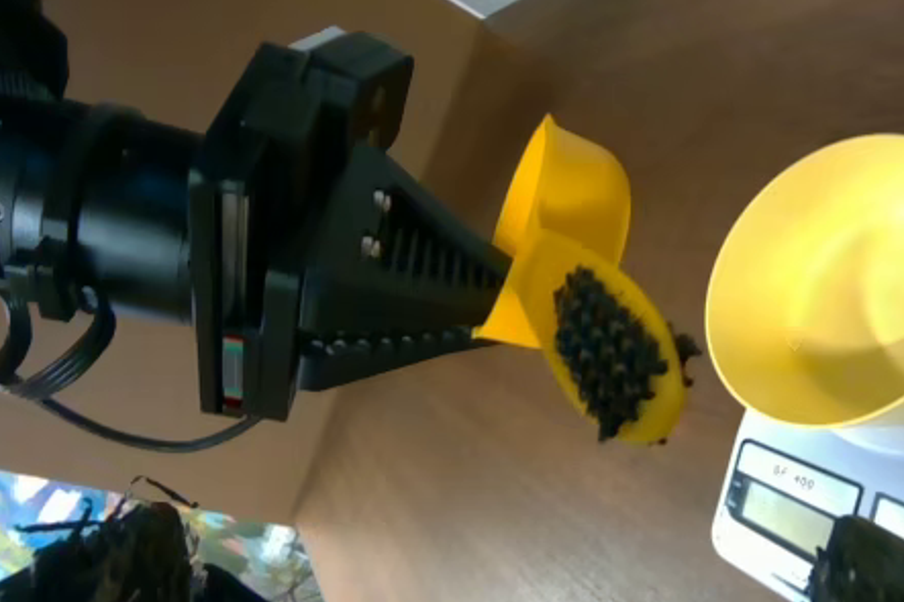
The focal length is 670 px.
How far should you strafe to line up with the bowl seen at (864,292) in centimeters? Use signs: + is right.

15.4

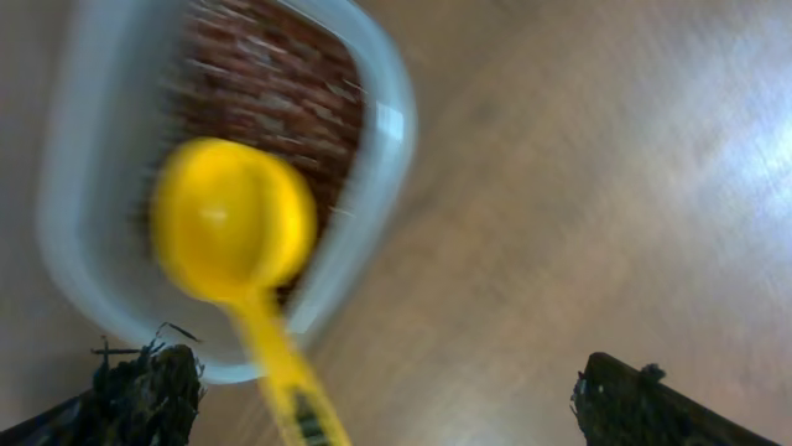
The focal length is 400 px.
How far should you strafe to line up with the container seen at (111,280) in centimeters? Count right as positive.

-12.6

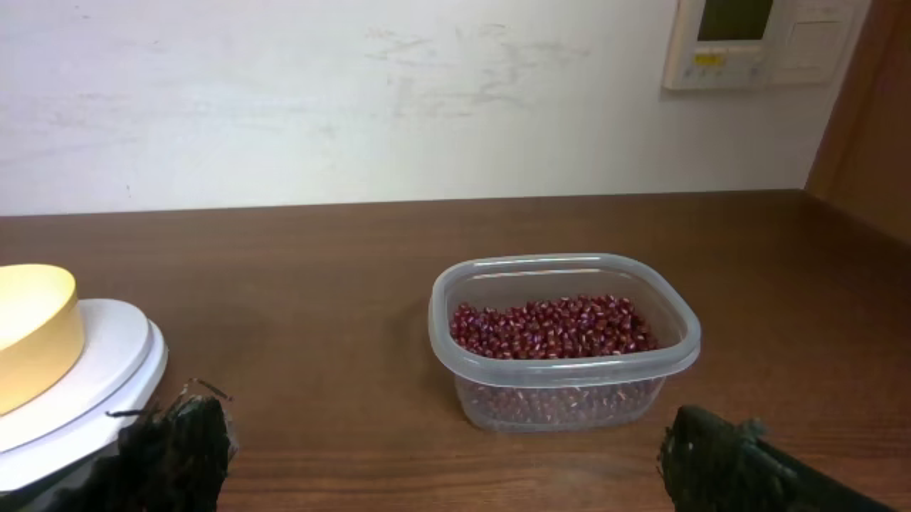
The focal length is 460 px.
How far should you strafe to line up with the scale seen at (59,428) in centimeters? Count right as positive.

-23.2

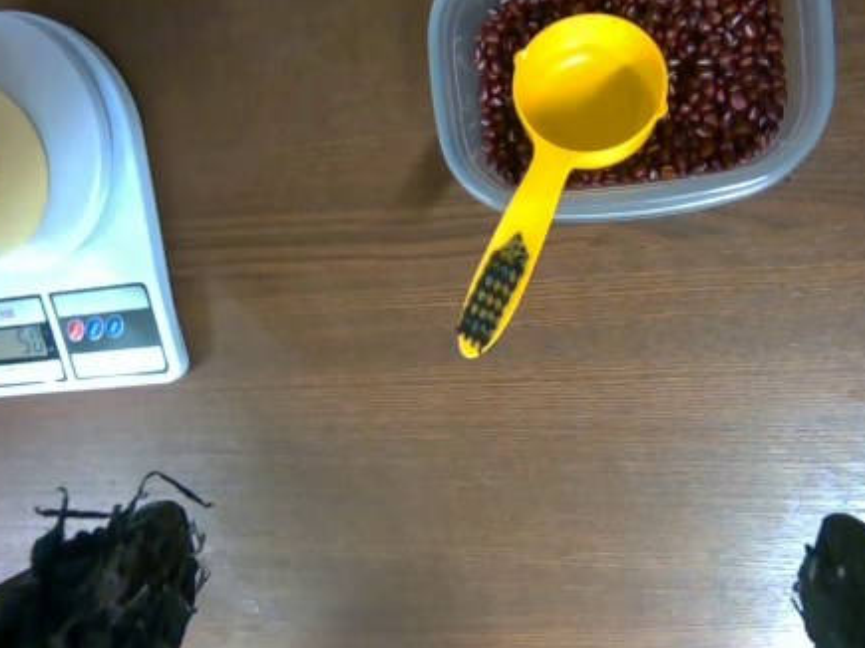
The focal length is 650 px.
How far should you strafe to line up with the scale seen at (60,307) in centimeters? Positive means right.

-27.2

